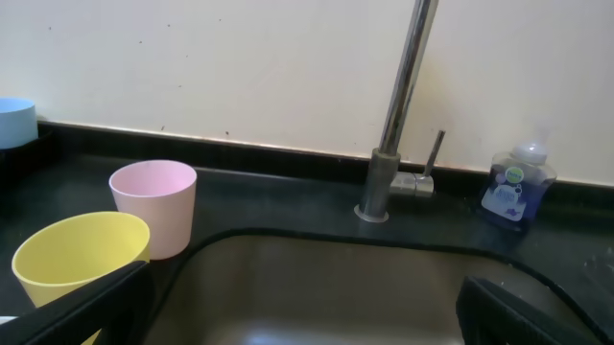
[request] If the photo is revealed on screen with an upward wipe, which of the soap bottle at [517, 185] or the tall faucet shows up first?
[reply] the soap bottle
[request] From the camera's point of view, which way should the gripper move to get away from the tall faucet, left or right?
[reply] left
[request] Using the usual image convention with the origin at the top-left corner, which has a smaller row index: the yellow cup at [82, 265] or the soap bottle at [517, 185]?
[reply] the soap bottle
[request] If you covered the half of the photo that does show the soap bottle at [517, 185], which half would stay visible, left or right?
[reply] left
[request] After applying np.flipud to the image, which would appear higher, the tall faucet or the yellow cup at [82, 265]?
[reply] the yellow cup
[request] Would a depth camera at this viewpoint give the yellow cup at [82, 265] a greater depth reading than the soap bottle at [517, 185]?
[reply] no
